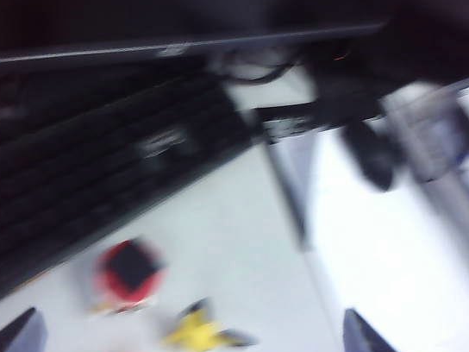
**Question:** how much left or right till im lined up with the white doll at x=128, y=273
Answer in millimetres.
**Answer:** 73 left

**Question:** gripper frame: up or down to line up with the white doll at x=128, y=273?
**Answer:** down

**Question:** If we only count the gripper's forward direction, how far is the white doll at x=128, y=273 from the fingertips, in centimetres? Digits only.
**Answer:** 16.7

